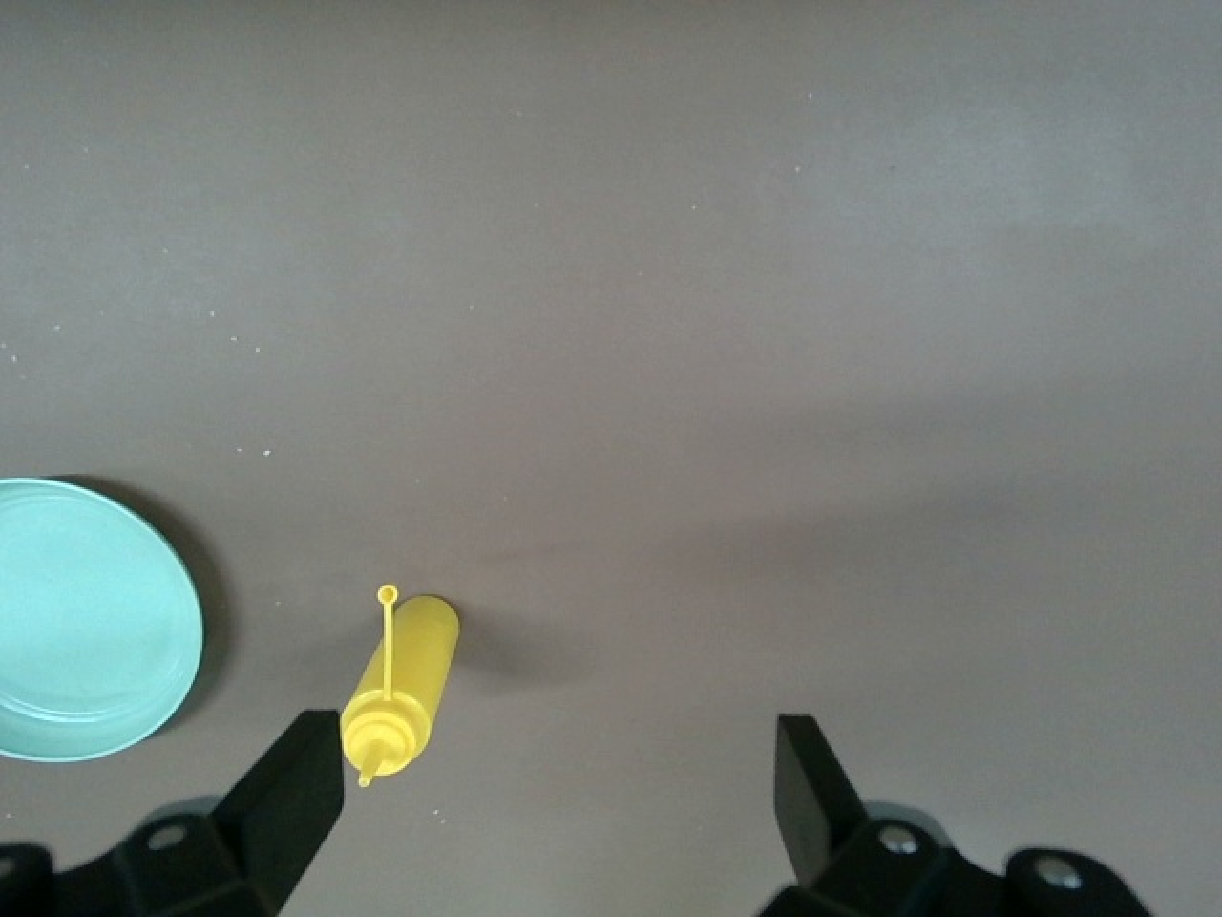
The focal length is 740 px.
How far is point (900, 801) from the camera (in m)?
0.583
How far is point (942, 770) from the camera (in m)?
0.580
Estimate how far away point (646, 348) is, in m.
0.499
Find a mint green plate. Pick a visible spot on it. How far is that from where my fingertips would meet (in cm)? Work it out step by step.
Where the fingertips would meet: at (567, 730), depth ~ 16.4 cm
Mint green plate: at (100, 602), depth ~ 50.0 cm
Ahead = object depth - fingertip depth = 50.0 - 16.4 = 33.6 cm
Right of the fingertips ~ -34.1 cm
Down from the fingertips ~ 3.7 cm
Total distance = sqrt(ahead**2 + right**2 + down**2) = sqrt(33.6**2 + (-34.1)**2 + 3.7**2) = 48.0 cm
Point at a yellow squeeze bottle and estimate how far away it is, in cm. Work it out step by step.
Position in the image: (388, 717)
Edge pixels: (362, 680), (437, 702)
Apparent size = sqrt((437 - 362)**2 + (702 - 680)**2) = 78 px
Actual size ~ 4.3 cm
Distance from the camera = focal length * actual size / apparent size = 740 * 4.3 / 78 = 40.8 cm
